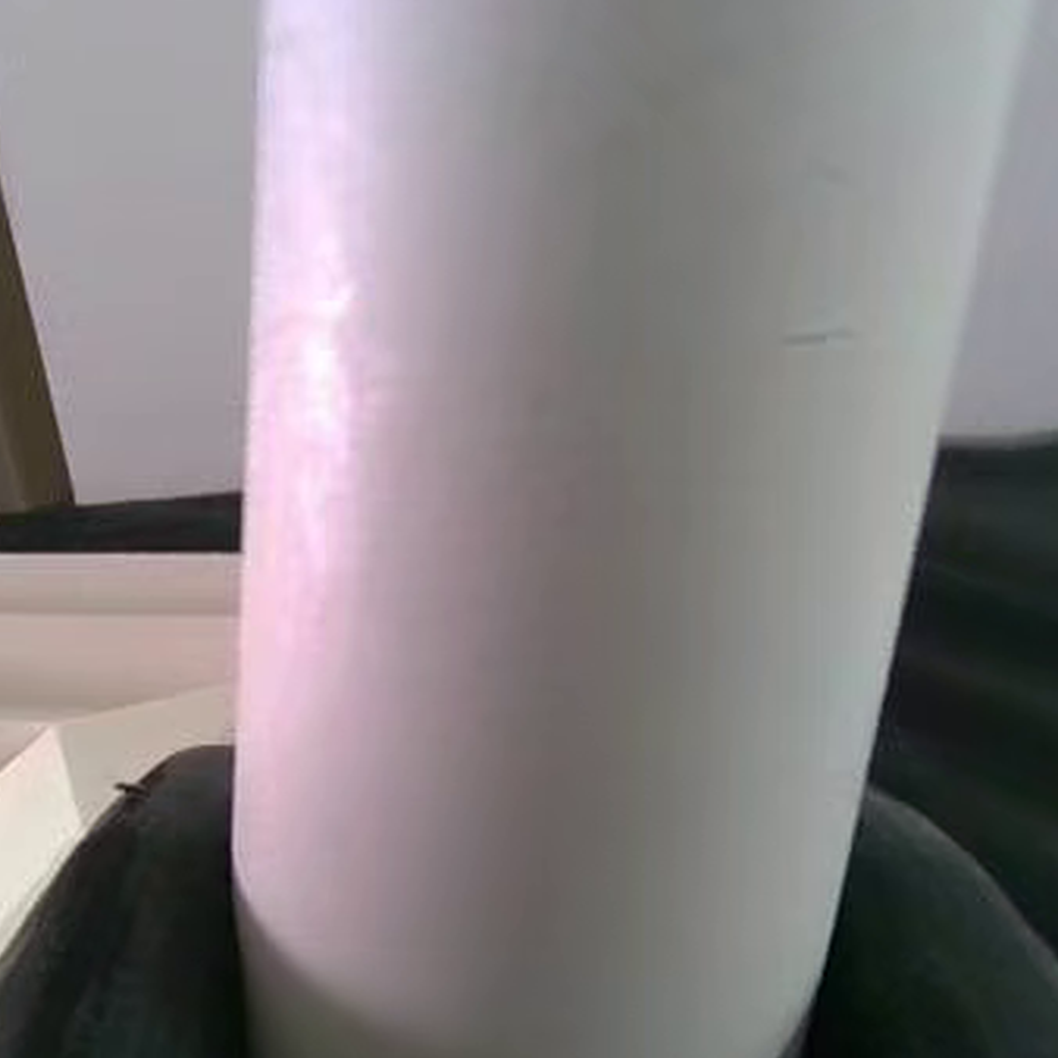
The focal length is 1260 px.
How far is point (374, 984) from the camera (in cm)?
6.3
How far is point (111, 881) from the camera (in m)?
0.070
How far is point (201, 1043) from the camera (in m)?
0.065
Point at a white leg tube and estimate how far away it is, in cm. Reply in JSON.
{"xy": [621, 217], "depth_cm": 5.3}
